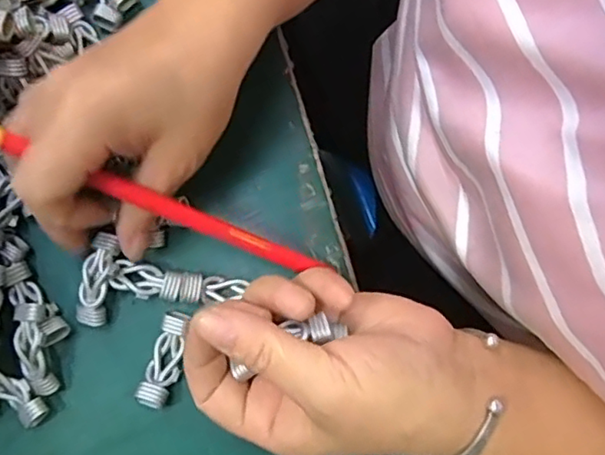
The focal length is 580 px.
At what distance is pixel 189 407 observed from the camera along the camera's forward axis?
11.11 inches

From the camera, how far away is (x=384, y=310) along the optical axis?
0.813 feet

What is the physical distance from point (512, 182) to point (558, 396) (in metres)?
0.09

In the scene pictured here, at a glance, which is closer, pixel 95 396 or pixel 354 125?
pixel 95 396

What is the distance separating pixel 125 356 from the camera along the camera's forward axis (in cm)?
28.8

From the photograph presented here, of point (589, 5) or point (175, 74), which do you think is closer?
point (589, 5)

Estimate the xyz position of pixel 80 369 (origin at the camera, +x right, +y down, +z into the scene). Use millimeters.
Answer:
(-110, 71, 288)

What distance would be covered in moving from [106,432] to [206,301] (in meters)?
0.08

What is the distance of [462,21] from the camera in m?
0.24

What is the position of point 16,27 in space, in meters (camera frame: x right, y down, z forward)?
(-0.133, -0.093, 0.269)

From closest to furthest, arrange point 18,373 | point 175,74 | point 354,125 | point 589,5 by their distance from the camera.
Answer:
point 589,5 → point 175,74 → point 18,373 → point 354,125

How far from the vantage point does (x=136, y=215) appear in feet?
0.88

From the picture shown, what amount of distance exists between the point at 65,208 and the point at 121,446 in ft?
0.40

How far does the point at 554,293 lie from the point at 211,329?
0.424 feet

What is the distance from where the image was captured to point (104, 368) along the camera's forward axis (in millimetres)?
287

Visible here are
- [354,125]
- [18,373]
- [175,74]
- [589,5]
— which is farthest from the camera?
[354,125]

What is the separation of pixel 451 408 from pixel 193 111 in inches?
6.22

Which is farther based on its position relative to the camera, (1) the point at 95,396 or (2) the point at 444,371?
(1) the point at 95,396

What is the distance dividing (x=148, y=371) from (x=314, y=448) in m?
0.10

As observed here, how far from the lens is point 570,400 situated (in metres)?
0.23

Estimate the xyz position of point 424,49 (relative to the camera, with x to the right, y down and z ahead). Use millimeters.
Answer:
(58, -85, 276)

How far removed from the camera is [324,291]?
23.6 cm

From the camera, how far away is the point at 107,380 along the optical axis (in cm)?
28.6
